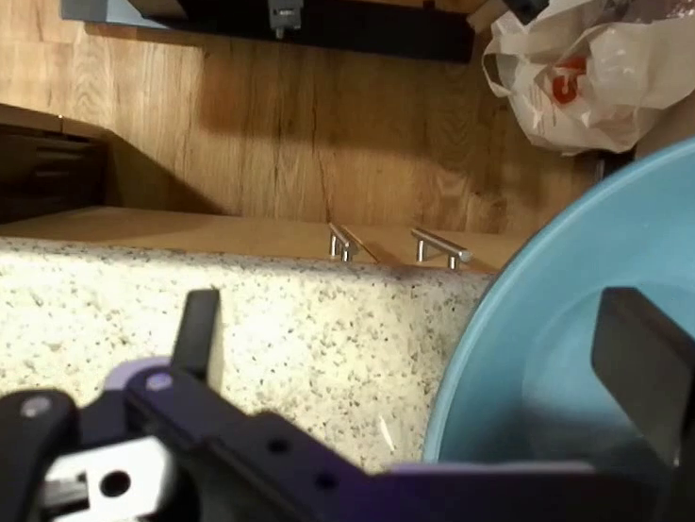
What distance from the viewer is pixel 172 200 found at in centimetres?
118.1

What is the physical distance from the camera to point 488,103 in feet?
3.957

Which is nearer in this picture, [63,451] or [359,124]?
[63,451]

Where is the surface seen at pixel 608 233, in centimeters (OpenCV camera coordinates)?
(11.1, -1.2, 30.9)

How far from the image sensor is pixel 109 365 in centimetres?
37.3

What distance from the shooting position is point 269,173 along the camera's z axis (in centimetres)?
118.9

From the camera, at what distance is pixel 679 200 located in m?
0.303

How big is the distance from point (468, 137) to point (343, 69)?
0.244 meters

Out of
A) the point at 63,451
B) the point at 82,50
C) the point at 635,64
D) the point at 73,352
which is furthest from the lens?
the point at 82,50

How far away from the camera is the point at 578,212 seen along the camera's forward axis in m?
0.268

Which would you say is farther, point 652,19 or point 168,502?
point 652,19

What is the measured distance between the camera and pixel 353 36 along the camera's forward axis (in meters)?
1.097

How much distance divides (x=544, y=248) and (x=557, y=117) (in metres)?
0.860

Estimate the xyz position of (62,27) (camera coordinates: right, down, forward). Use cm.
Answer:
(-48.1, -39.4, 112.3)

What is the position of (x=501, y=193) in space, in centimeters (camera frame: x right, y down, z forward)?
(26.4, -11.9, 123.1)

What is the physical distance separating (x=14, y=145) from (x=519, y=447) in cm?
63.0

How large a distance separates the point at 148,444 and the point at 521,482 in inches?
2.19

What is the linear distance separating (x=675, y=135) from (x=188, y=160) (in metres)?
0.752

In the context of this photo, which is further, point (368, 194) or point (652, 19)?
point (368, 194)

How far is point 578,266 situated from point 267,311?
160 millimetres

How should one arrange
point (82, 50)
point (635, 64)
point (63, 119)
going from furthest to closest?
point (82, 50), point (63, 119), point (635, 64)

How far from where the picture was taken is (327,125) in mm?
1186

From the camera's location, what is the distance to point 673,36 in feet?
2.727
